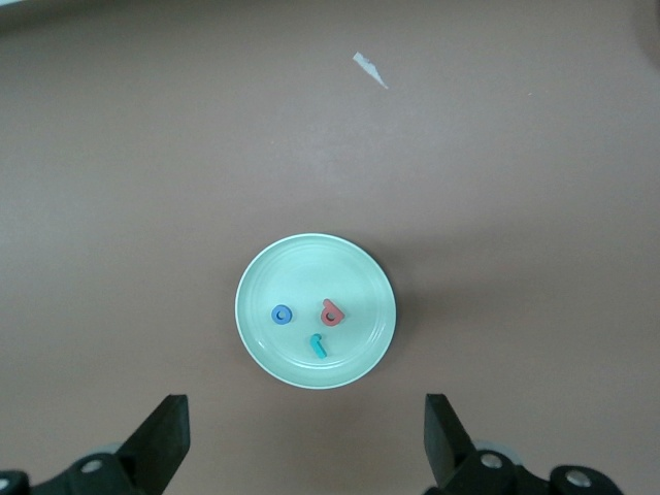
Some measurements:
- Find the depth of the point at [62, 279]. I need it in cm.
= 53.7
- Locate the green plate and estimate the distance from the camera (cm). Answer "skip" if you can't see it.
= [300, 266], 50.0 cm
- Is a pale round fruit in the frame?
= no
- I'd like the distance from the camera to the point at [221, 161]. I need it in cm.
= 49.2
